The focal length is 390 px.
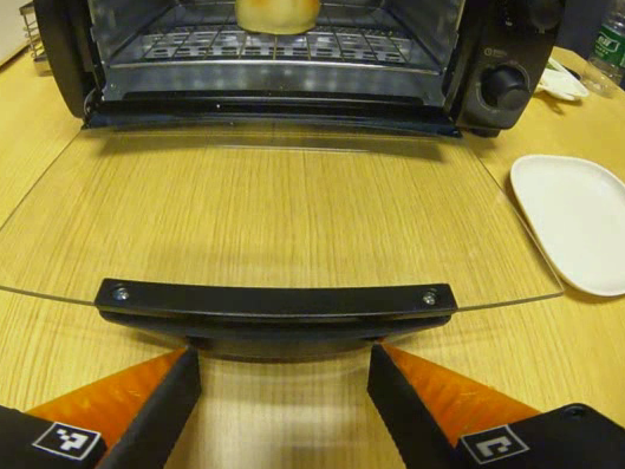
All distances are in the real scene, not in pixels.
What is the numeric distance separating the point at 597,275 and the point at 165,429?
0.761 feet

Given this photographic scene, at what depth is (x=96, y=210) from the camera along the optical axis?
194 mm

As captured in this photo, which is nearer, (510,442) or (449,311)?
(510,442)

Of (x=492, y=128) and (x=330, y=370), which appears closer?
(x=330, y=370)

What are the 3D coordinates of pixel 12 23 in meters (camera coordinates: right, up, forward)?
(-0.382, 0.292, 0.288)

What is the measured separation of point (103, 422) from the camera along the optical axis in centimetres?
8.4

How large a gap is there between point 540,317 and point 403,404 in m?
0.105

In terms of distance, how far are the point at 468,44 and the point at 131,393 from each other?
10.06 inches

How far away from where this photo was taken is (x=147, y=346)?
149 millimetres

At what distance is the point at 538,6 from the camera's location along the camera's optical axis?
14.5 cm

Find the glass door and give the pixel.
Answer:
(264, 204)

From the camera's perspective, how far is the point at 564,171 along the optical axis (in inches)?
9.33

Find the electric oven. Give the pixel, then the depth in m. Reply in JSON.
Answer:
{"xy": [299, 4], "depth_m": 0.225}

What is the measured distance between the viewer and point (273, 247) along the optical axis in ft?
0.617

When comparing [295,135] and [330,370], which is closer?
[330,370]

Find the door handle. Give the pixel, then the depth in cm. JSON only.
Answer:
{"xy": [275, 307], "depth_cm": 12.6}

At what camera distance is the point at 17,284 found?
0.155m

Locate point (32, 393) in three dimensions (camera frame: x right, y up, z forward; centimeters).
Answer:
(-12.4, -8.8, 12.2)

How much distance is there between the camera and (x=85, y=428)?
0.078 metres

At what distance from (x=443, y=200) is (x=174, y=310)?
16.6 cm

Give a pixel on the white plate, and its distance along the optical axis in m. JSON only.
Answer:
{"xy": [588, 222], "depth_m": 0.206}
